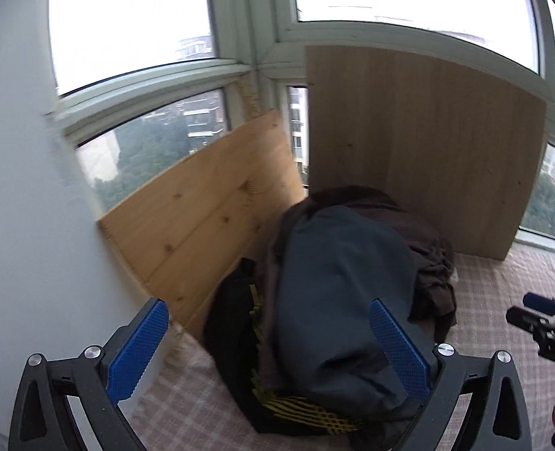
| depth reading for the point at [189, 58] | 13 inches |
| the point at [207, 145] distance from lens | 13 inches |
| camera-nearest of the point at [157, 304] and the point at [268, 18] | The point at [157, 304] |
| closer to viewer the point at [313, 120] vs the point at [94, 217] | The point at [94, 217] |
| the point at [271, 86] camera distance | 19 inches |
